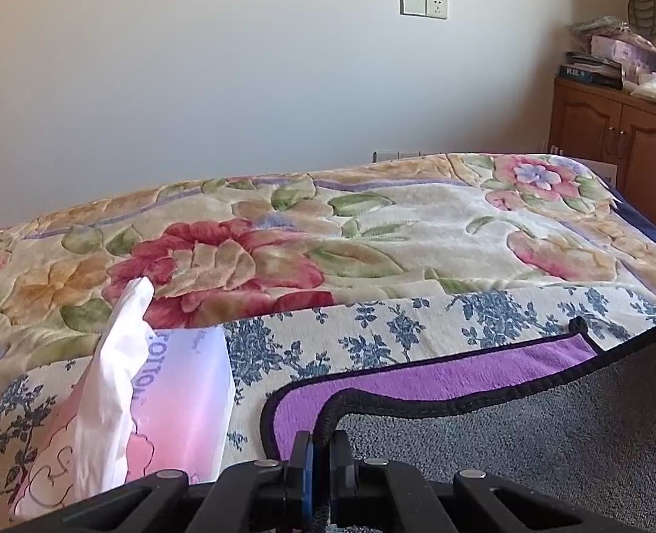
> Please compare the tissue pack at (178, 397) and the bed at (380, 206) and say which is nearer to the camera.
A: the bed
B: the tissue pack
B: the tissue pack
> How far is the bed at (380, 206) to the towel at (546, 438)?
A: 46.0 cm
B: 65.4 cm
A: 46.0 cm
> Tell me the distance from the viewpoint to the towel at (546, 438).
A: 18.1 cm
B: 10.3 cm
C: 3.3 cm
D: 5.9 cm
A: 18.1 cm
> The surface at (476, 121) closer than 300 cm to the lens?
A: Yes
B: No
A: Yes
